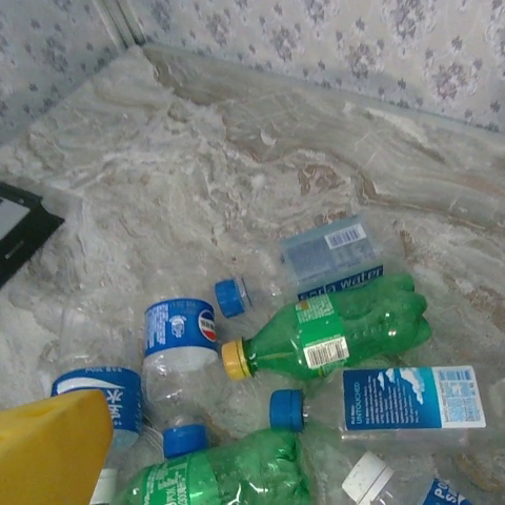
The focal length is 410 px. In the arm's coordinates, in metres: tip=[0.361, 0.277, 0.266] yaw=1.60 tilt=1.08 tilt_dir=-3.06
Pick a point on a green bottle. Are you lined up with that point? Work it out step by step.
Green bottle: pixel (329, 331)
Spot straight below the gripper: below the picture
Error right in the picture ~ -0.007 m
Error up in the picture ~ 0.104 m
Picture right, in the arm's axes = (cos(yaw), sin(yaw)) = (cos(1.60), sin(1.60)) = (-0.029, 1.000)
Picture up, in the arm's axes = (-sin(yaw), cos(yaw)) = (-1.000, -0.029)
Move = error right * picture right + error up * picture up = -0.007 * (-0.029, 1.000) + 0.104 * (-1.000, -0.029) = (-0.104, -0.010) m
Target = tip + move = (0.361, 0.277) + (-0.104, -0.010) = (0.257, 0.267) m
Distance to move = sqrt((-0.104)**2 + (-0.010)**2) = 0.104 m
Lined up (within 0.02 m)? 0.104 >= 0.02, so no
